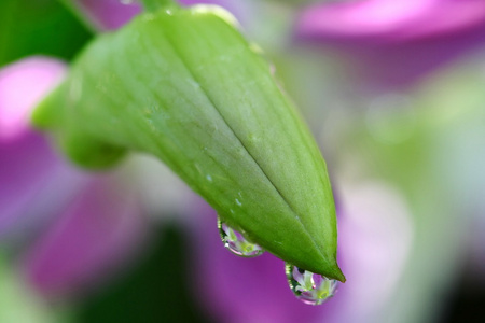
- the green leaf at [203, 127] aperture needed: 0.01 m.
